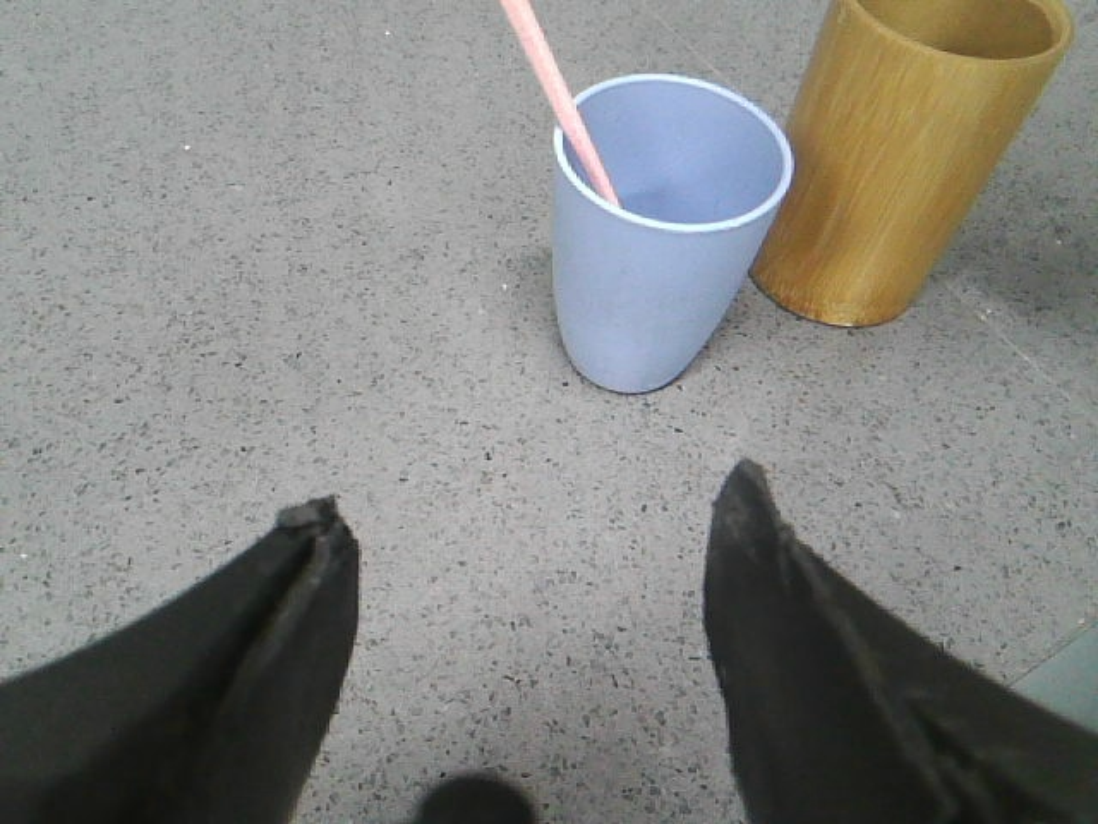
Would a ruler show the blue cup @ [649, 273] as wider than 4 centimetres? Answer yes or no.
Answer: Yes.
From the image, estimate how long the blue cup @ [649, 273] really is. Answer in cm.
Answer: 11.5 centimetres.
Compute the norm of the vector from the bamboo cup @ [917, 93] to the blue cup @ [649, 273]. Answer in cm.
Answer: 11.2 centimetres.
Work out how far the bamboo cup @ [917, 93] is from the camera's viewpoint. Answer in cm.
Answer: 28.6 centimetres.
